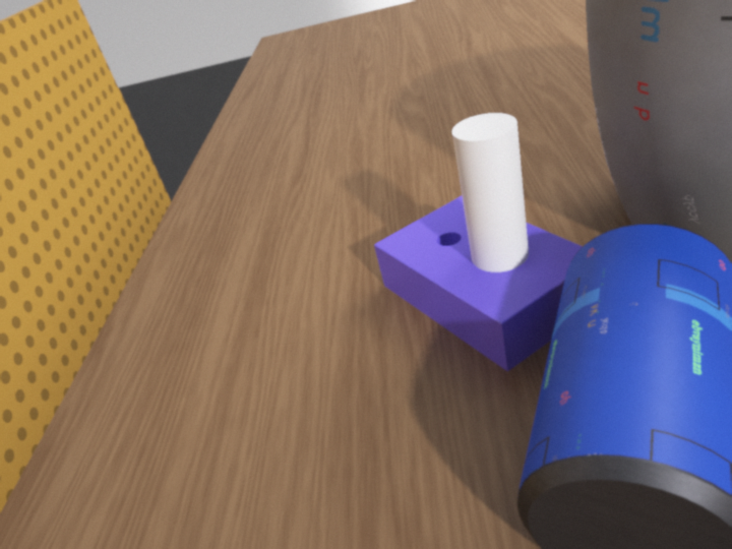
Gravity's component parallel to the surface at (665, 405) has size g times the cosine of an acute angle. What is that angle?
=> 80 degrees
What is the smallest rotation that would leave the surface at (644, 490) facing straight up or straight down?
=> 89 degrees
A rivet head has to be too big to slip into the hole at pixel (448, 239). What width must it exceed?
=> 13 mm
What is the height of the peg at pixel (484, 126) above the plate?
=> 69 mm
